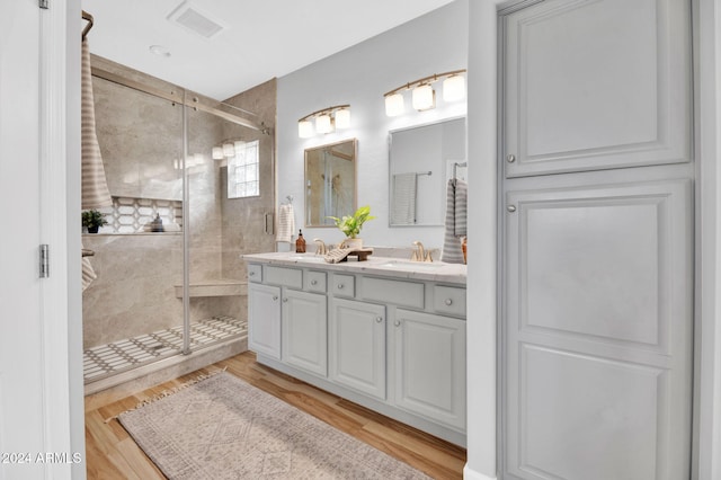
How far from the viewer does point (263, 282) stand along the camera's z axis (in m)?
2.64

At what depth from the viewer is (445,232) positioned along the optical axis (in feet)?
6.67

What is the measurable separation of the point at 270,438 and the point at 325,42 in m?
2.89

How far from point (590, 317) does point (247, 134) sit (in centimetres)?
338

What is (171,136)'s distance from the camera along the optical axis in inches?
128

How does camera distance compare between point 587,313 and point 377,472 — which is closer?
point 587,313

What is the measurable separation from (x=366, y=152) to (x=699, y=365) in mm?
2249

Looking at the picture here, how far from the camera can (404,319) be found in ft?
6.03

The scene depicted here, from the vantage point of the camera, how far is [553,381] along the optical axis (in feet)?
4.16

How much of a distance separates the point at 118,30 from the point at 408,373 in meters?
3.27

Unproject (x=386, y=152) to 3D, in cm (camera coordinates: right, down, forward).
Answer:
(21, -69, 258)

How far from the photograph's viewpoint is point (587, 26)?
1.18 meters

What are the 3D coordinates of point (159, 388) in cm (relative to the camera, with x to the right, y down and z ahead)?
(-148, 109, 242)

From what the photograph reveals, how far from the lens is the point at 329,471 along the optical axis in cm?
156

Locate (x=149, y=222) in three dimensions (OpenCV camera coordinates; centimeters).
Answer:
(-219, -18, 340)

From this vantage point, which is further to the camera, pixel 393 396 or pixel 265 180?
pixel 265 180

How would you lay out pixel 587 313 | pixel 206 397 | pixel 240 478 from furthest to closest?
1. pixel 206 397
2. pixel 240 478
3. pixel 587 313

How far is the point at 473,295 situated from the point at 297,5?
2.27 m

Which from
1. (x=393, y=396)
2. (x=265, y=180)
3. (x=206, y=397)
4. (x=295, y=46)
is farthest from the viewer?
(x=265, y=180)

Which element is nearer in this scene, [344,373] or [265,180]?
[344,373]

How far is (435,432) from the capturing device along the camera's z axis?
1.80 metres

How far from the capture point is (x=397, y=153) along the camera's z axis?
2.52 meters

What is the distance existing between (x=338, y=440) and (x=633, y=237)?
1662 mm
